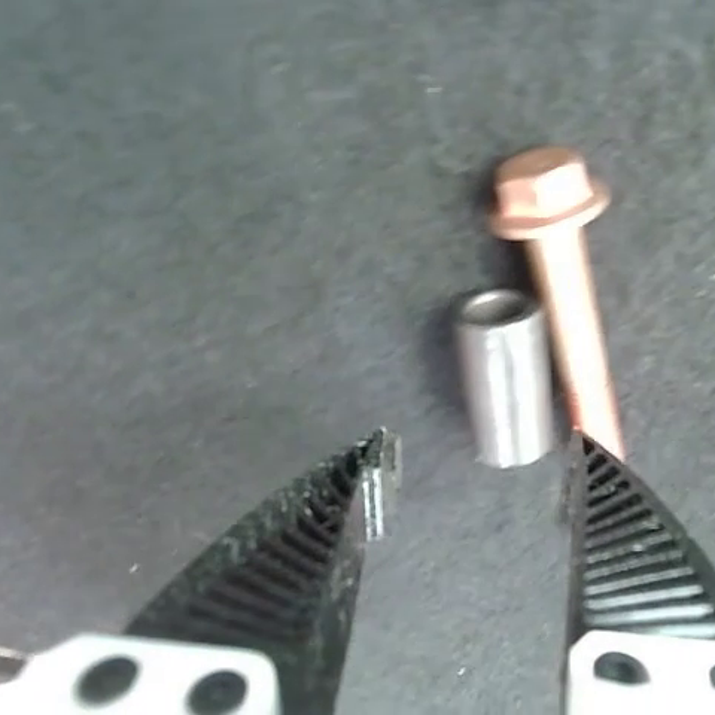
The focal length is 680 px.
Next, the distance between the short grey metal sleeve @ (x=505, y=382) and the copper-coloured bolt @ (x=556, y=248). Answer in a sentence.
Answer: That's roughly 3.2 cm.
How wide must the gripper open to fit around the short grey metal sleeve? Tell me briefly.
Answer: Something like 2.1 cm.
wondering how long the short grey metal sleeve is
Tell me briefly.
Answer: Looks like 4.4 cm.
